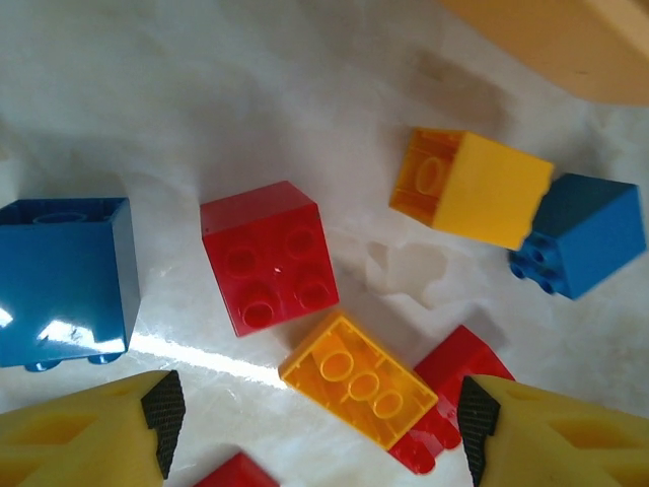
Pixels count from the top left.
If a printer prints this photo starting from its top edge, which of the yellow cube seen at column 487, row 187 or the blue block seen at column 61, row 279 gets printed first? The yellow cube.
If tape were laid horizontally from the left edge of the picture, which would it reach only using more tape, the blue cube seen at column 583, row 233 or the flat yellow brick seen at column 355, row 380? The blue cube.
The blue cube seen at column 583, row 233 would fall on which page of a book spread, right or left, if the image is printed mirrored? Left.
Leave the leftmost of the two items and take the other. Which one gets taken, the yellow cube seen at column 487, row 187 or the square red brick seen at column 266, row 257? The yellow cube.
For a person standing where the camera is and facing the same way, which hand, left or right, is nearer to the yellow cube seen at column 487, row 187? Right.
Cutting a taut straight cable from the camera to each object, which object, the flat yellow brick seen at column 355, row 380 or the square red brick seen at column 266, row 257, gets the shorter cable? The square red brick.
